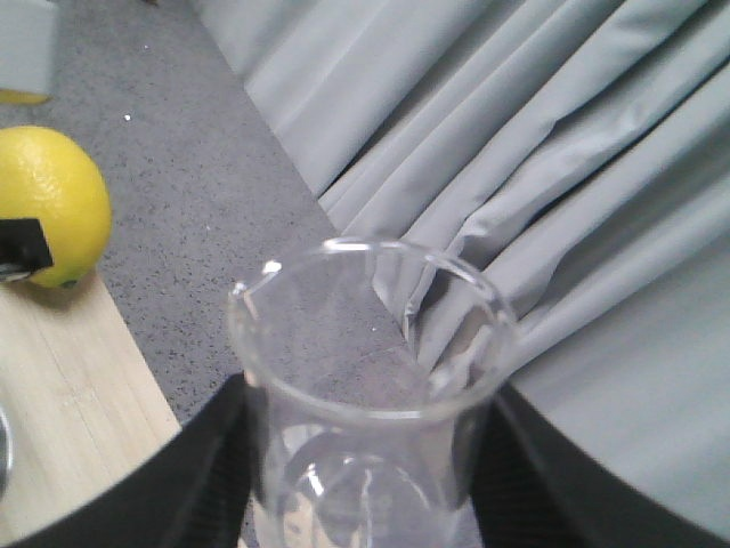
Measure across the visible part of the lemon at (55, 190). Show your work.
Actual size ≈ 8.0 cm
Opposite edges: (55, 131), (55, 285)
Size in the image = 285 - 131 = 154 px
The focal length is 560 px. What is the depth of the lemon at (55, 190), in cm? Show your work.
Distance from the camera = focal length · actual size / size in the image = 560 · 8.0 / 154 = 29.1 cm
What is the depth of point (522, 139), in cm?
50.9
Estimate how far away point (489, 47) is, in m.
0.533
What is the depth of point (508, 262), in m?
0.527
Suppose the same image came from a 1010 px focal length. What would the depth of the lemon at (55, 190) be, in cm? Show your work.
Distance from the camera = focal length · actual size / size in the image = 1010 · 8.0 / 154 = 52.5 cm
